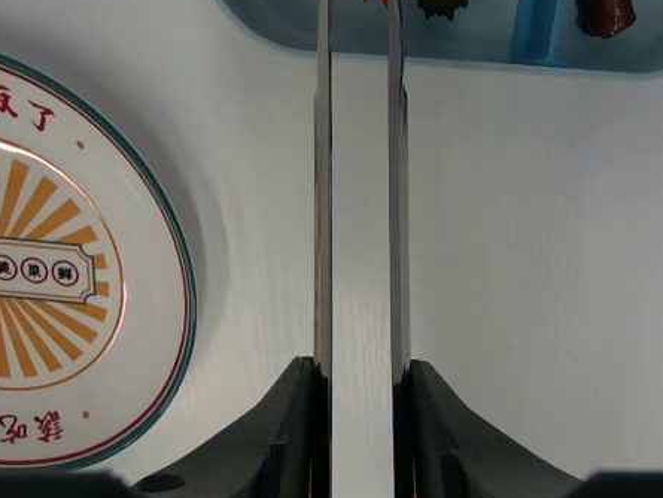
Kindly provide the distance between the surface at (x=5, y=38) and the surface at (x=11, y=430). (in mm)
approximately 182 mm
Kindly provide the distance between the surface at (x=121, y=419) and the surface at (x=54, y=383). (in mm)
approximately 40 mm
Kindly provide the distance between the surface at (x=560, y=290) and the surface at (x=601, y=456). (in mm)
approximately 101 mm
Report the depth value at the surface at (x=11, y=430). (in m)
approximately 0.293 m
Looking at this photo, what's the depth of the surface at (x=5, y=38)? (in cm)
approximately 25.1 cm
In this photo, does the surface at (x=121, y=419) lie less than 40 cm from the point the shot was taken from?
yes
